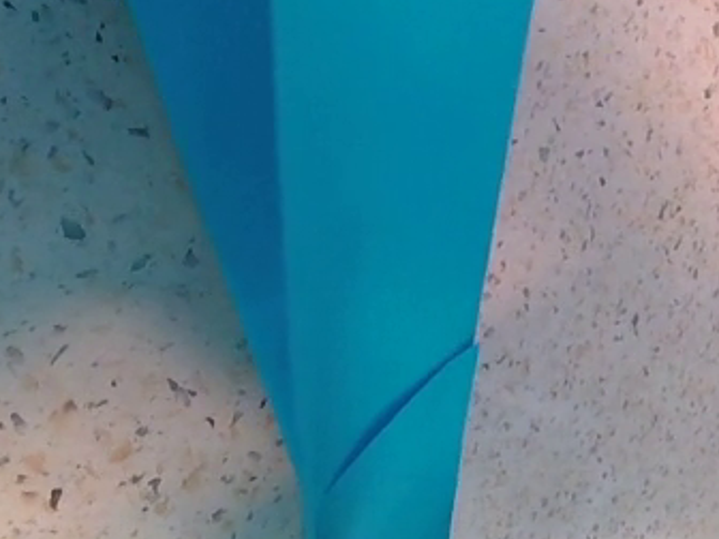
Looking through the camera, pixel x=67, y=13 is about 0.11 meters away.
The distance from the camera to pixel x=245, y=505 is 0.15 meters.
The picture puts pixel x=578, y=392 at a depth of 0.23 meters.
